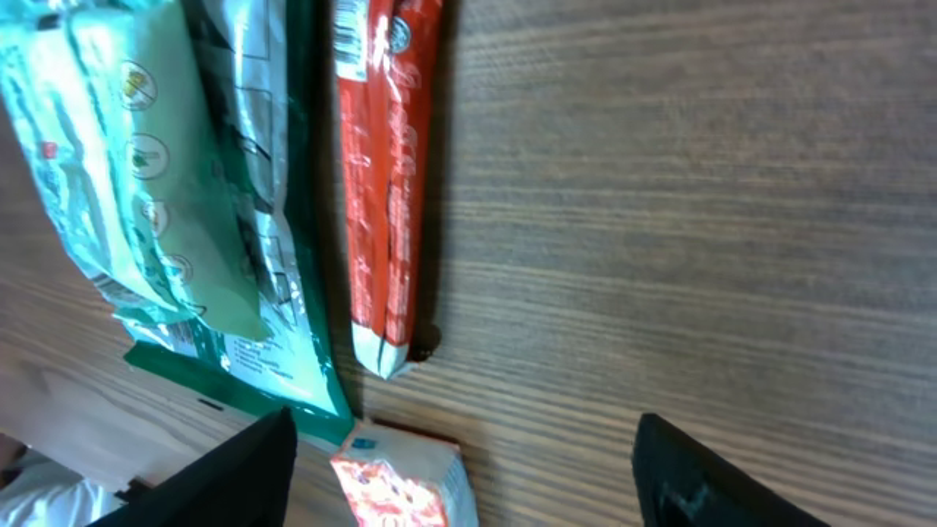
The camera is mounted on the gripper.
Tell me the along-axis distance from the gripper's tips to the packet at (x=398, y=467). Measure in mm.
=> ~63 millimetres
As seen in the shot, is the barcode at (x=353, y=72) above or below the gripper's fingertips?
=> Above
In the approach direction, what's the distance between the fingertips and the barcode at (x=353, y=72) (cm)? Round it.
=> ~6 centimetres
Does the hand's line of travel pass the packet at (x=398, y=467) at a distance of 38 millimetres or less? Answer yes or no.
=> No
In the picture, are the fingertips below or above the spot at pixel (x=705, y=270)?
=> Below
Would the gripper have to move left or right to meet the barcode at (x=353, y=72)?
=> Left
